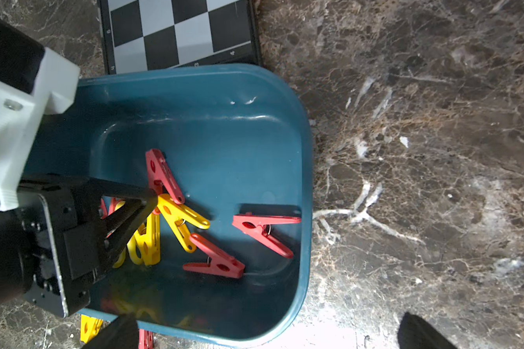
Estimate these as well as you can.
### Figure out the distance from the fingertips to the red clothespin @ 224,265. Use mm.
133 millimetres

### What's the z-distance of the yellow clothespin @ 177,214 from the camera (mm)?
234 millimetres

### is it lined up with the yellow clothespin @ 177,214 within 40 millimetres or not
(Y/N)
N

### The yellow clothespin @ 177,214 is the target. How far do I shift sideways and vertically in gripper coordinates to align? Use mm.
left: 80 millimetres, down: 46 millimetres

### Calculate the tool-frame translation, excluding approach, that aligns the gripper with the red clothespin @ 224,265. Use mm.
left: 36 millimetres, down: 75 millimetres

